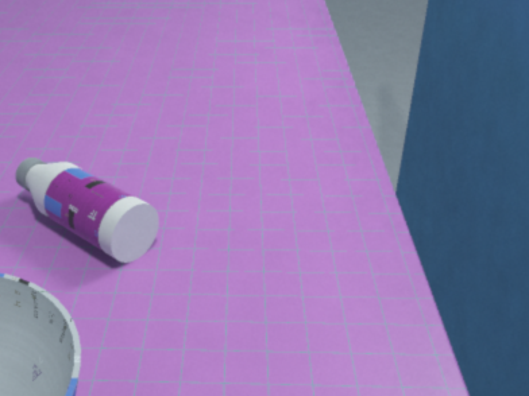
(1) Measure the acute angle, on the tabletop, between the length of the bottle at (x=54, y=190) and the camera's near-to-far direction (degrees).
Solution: 53 deg
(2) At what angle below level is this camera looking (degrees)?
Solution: 33 deg
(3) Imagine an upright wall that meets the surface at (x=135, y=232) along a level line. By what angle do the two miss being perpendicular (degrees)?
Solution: 90 deg
